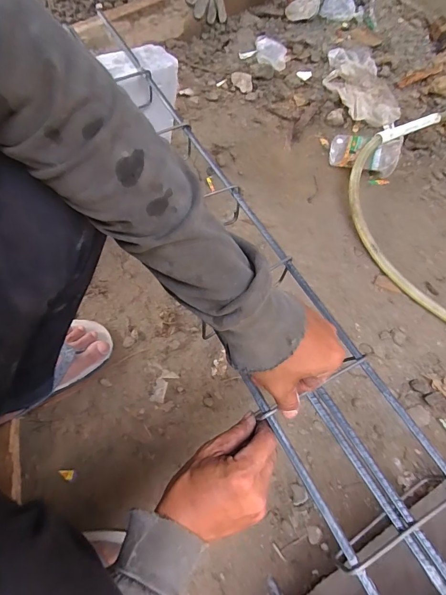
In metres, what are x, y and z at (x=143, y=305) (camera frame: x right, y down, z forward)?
(-0.147, 0.014, 0.676)

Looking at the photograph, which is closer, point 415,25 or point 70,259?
point 70,259

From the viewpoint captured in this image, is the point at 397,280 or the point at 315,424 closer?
the point at 315,424

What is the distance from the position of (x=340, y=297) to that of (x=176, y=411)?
0.366m

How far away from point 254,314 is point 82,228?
0.462 ft

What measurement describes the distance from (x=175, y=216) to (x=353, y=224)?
2.026ft

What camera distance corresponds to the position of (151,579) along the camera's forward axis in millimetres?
304

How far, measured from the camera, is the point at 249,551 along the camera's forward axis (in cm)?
50.7

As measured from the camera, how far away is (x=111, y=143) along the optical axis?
0.208 metres

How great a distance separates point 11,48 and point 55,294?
17.4 centimetres

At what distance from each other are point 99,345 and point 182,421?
18.5 cm

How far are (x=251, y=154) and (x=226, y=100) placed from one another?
7.82 inches

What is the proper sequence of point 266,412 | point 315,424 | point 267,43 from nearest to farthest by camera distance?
point 266,412, point 315,424, point 267,43

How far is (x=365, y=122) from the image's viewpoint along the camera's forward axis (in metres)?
0.917

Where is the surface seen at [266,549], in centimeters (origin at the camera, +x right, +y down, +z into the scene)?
(6.0, 34.9, 50.9)

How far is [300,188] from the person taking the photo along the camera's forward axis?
824 millimetres

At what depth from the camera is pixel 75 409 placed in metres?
0.594

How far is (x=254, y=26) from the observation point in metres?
1.084

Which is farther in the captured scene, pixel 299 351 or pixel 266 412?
pixel 266 412

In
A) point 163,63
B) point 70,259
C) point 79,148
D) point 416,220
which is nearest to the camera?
point 79,148

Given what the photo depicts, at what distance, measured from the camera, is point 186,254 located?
249 millimetres

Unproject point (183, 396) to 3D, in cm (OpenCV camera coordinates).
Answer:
(-6.4, 16.1, 60.1)

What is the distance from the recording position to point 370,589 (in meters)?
0.309
